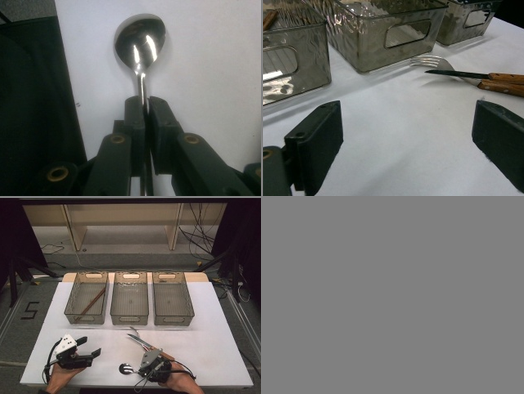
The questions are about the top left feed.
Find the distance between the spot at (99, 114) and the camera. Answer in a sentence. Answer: Relative to the camera, the spot at (99, 114) sits at a depth of 117mm.
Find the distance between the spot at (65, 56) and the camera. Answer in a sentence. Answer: Relative to the camera, the spot at (65, 56) sits at a depth of 132mm.
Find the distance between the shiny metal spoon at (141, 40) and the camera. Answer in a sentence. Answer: Relative to the camera, the shiny metal spoon at (141, 40) sits at a depth of 101mm.
